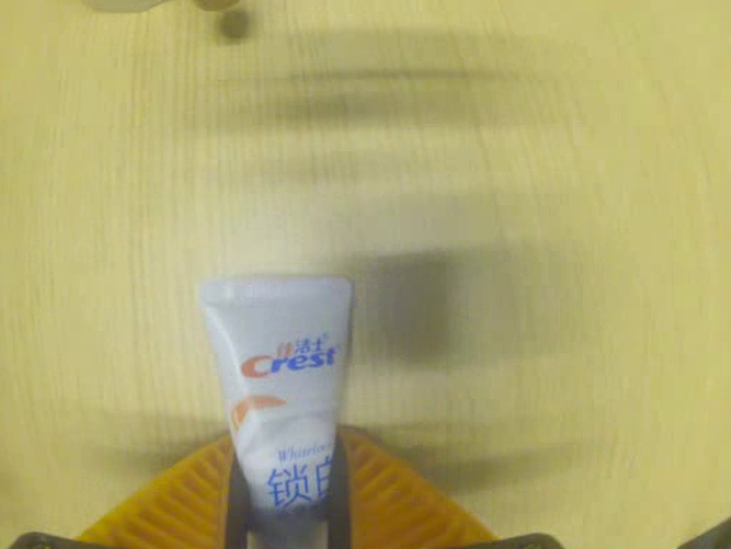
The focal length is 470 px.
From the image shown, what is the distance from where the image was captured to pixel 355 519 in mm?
94

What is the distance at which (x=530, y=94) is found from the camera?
0.479ft

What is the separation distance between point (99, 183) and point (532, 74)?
155 millimetres

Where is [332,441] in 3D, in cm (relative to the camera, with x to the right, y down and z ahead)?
(-0.7, 5.2, 12.3)

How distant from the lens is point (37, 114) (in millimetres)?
131

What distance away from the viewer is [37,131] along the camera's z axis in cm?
13.1

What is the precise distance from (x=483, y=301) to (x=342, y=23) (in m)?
0.12

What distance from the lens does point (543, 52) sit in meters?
0.15

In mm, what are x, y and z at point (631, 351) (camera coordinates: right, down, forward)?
(93, 29, 141)

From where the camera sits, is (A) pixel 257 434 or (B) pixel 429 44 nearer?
(A) pixel 257 434

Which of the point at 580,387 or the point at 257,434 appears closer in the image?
the point at 257,434

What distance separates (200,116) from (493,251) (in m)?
0.10

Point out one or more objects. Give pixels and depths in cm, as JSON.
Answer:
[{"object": "white toothpaste", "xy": [280, 371], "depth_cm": 11.5}]

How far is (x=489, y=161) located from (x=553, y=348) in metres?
0.07

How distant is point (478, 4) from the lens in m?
0.15

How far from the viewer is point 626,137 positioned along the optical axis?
148mm

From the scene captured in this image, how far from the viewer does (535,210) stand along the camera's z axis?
14.2 cm
